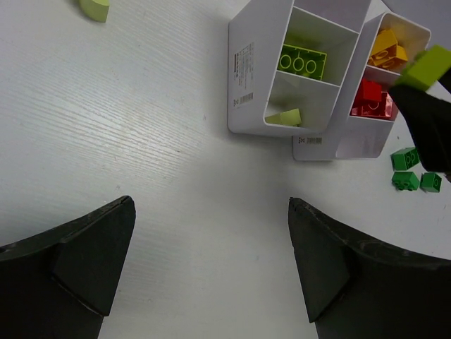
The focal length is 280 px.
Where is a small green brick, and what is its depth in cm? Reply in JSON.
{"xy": [404, 180], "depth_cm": 49.1}
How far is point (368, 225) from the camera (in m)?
0.476
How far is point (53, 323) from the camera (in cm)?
7.9
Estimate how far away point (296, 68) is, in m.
0.293
